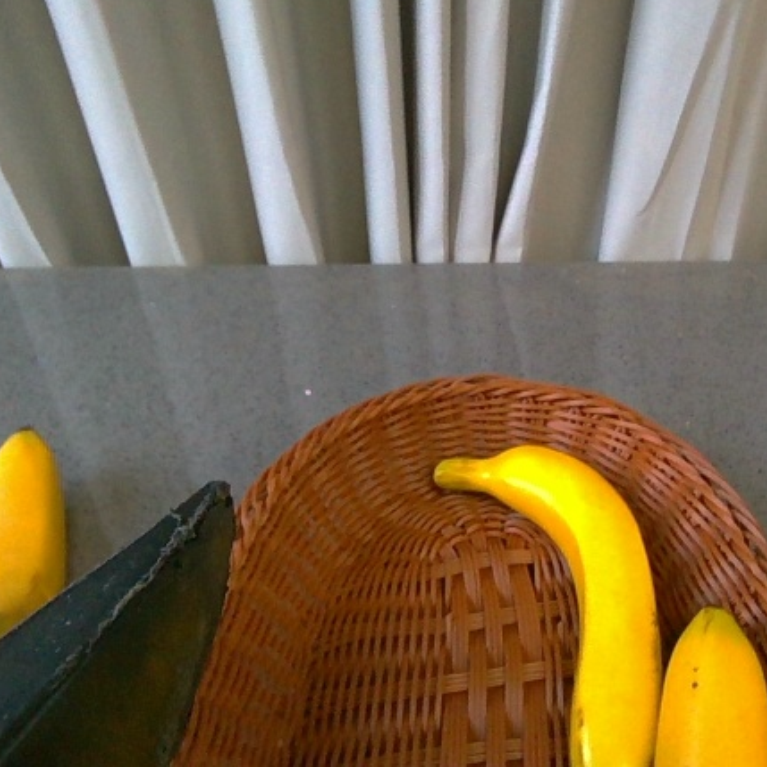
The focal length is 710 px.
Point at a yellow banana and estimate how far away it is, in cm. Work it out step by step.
Location: (714, 723)
Edge pixels: (664, 687), (766, 687)
Size in the image = 766 - 664 = 102 px
True size ≈ 3.4 cm
Distance = focal length × true size / size in the image = 710 × 3.4 / 102 = 23.7 cm
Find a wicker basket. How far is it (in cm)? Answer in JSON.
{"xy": [401, 623], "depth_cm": 32.4}
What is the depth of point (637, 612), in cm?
28.5
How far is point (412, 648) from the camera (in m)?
0.313
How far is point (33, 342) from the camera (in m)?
0.552
